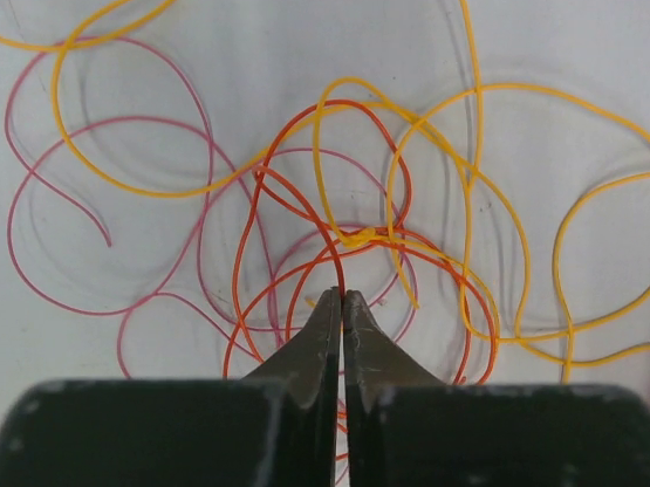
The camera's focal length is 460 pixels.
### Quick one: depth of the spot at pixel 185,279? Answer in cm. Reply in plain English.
Looks like 20.0 cm.

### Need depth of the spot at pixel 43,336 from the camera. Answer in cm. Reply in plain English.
Looks like 20.6 cm.

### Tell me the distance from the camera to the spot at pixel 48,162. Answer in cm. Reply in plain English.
Its depth is about 19.2 cm.

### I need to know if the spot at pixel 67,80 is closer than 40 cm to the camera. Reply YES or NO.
YES.

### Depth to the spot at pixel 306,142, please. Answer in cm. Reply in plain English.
Roughly 18.8 cm.

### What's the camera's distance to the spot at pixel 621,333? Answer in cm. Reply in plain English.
About 20.0 cm.

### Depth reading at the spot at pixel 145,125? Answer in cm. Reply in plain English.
18.8 cm or so.

